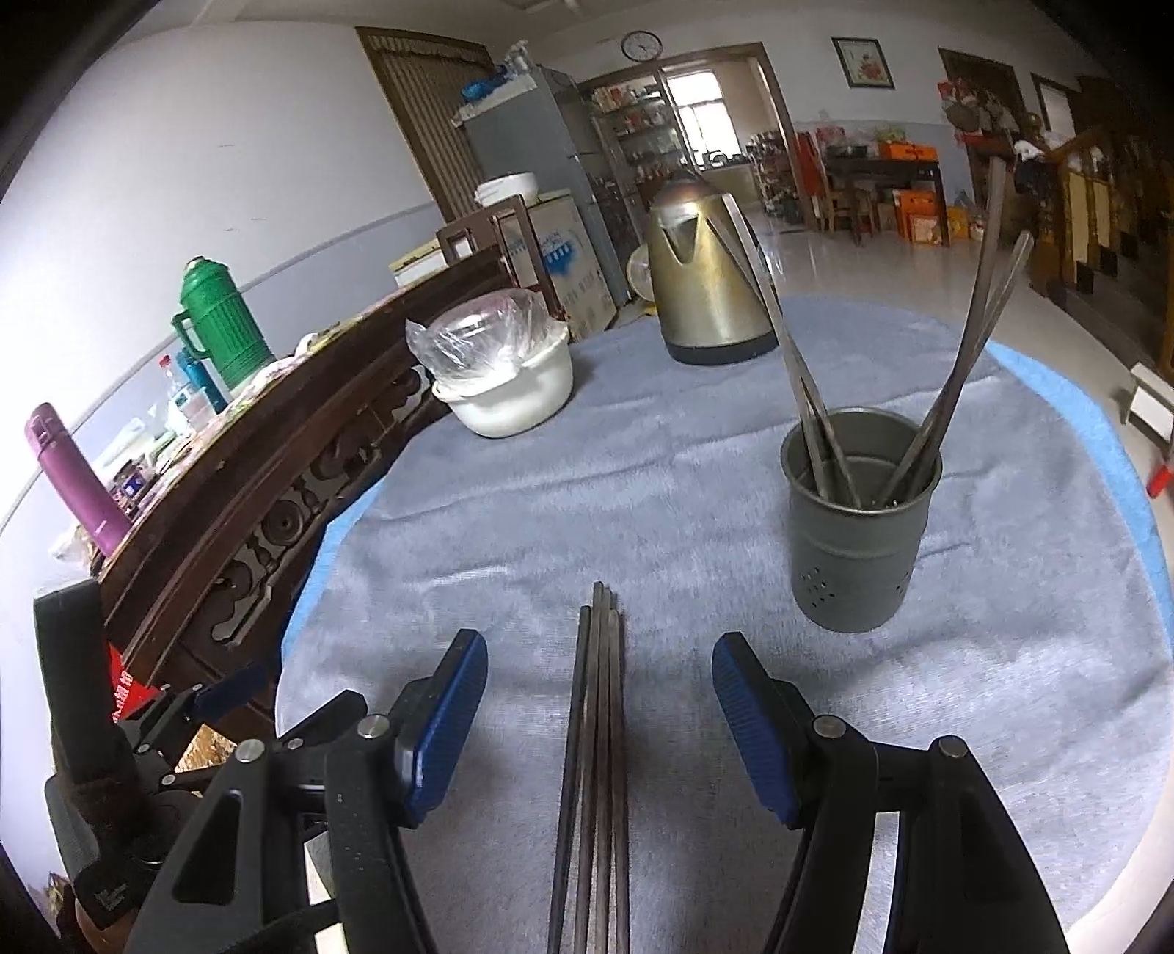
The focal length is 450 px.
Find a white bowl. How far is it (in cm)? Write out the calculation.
Position in the image: (527, 398)
Edges: (456, 416), (571, 365)
Apparent span = sqrt((571 - 456)^2 + (416 - 365)^2) = 126 px
Actual span ≈ 14.9 cm
Depth = focal length * actual span / apparent span = 450 * 14.9 / 126 = 53.2 cm
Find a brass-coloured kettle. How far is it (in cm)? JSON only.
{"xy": [711, 316], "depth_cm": 45.6}
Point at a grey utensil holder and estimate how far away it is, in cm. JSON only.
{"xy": [853, 558], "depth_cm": 18.3}
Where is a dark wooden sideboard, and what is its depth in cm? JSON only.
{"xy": [275, 492], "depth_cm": 45.3}
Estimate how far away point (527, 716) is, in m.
0.255
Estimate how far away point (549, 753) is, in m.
0.233
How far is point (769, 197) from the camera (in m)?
3.465
